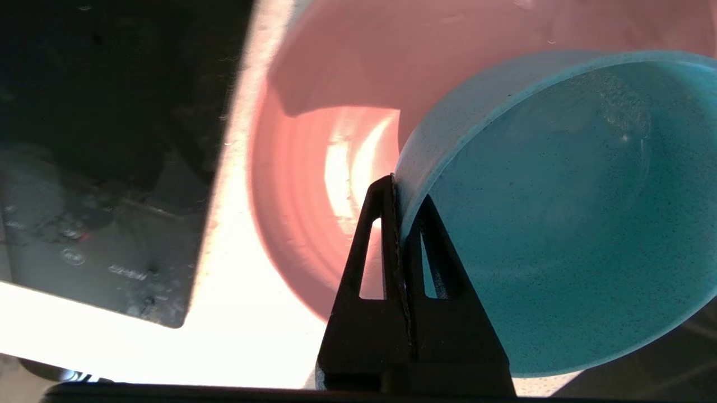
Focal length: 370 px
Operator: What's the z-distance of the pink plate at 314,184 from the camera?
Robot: 0.181 m.
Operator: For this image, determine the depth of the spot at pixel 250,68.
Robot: 0.159 m.
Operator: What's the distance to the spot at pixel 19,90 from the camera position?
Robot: 0.164 m.
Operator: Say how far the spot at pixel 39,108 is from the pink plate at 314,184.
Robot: 0.132 m.
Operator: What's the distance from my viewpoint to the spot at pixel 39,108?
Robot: 0.168 m.
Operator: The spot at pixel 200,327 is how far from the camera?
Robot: 0.254 m.
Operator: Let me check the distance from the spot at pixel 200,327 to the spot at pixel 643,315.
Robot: 0.251 m.
